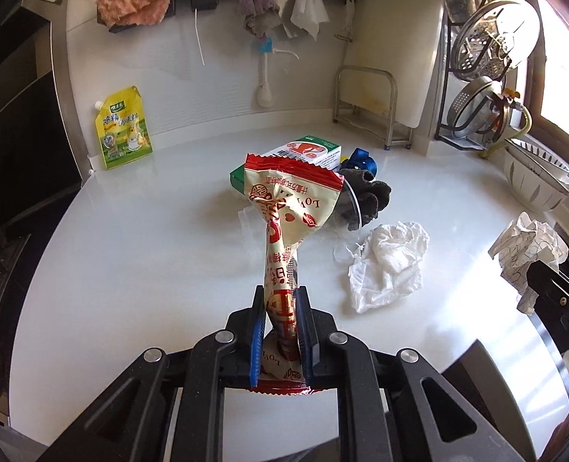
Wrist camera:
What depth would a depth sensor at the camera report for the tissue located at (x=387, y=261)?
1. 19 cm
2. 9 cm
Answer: 1
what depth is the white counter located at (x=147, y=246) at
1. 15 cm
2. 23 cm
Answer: 2
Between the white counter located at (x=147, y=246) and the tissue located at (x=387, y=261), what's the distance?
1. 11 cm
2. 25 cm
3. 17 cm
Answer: 2
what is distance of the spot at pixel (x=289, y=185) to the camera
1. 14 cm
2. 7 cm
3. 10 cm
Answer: 3
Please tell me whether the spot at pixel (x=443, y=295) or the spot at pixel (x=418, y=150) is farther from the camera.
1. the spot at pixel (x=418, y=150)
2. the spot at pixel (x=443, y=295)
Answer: 1
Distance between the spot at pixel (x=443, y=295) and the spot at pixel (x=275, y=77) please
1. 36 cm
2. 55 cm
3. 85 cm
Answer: 2
